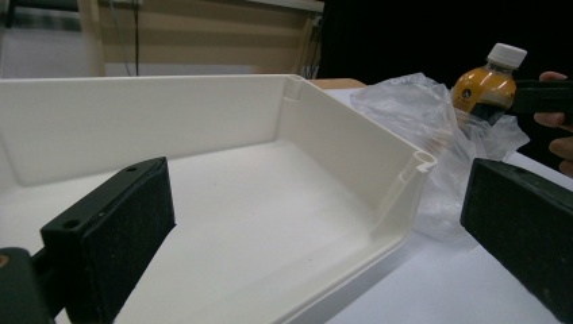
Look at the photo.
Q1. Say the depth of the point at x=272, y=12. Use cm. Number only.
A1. 165.2

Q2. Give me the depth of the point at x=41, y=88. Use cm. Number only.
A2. 20.4

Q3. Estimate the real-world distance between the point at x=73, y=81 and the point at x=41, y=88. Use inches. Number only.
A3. 0.8

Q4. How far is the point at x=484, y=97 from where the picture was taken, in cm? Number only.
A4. 30.7

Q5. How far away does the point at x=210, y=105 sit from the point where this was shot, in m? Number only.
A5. 0.293

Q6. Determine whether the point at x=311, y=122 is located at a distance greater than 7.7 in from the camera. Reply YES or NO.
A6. YES

